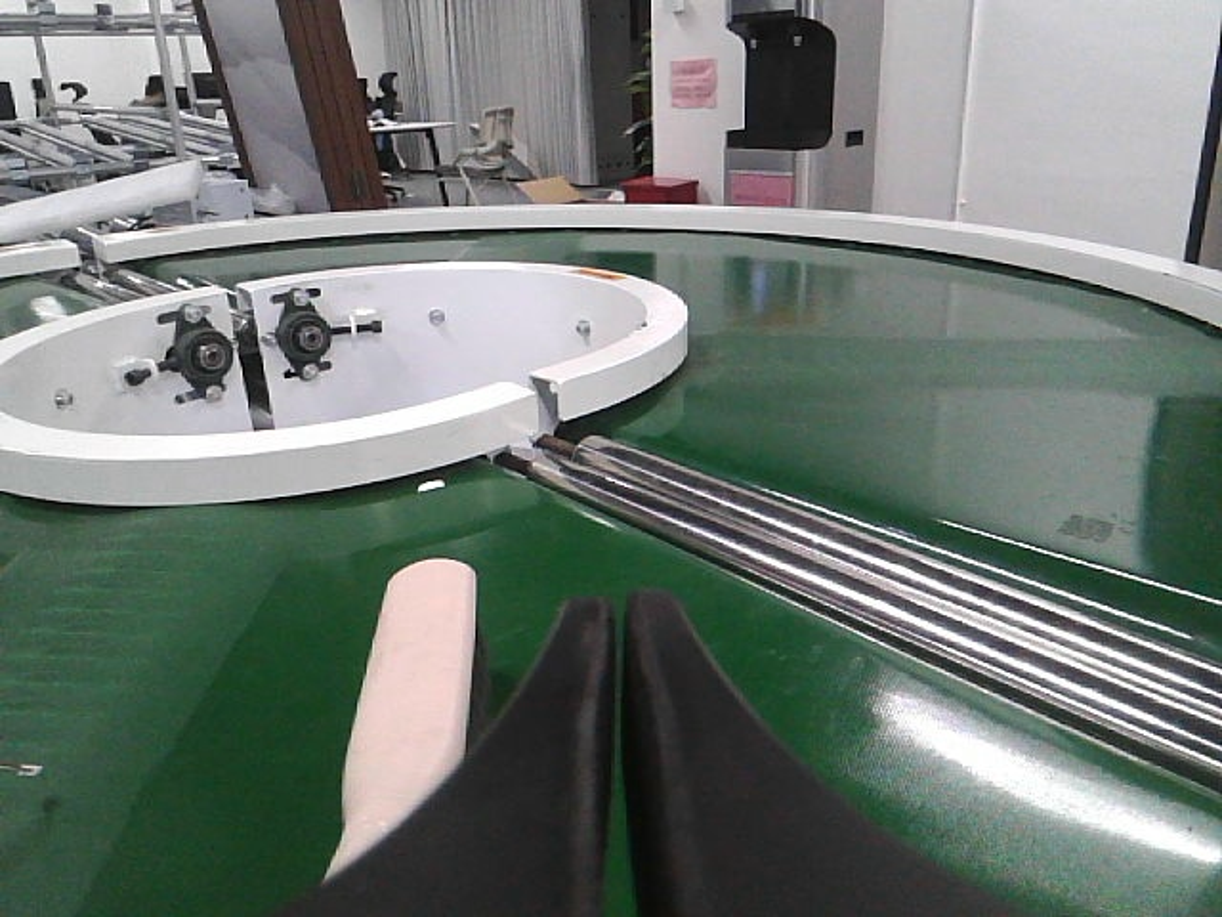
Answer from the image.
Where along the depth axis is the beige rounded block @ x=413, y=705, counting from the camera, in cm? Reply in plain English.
The beige rounded block @ x=413, y=705 sits about 30.6 centimetres away.
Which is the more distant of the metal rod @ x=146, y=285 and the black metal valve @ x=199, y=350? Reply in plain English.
I think the metal rod.
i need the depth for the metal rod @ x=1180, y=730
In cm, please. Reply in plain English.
That's 37.0 centimetres.
